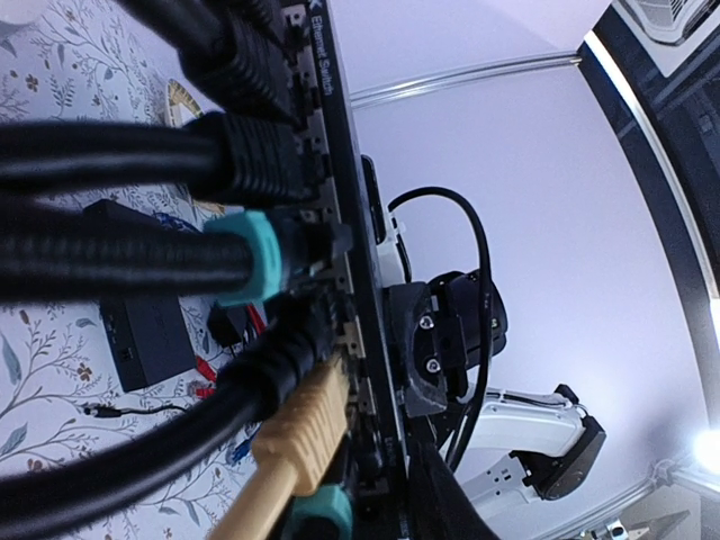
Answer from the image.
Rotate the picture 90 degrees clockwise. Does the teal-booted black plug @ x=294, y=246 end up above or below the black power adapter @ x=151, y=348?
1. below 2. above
1. below
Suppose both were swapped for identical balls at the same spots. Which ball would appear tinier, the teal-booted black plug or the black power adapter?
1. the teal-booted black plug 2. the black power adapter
2. the black power adapter
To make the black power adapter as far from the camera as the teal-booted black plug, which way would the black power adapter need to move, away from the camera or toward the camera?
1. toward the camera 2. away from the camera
1. toward the camera
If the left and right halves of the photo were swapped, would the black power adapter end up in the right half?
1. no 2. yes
2. yes
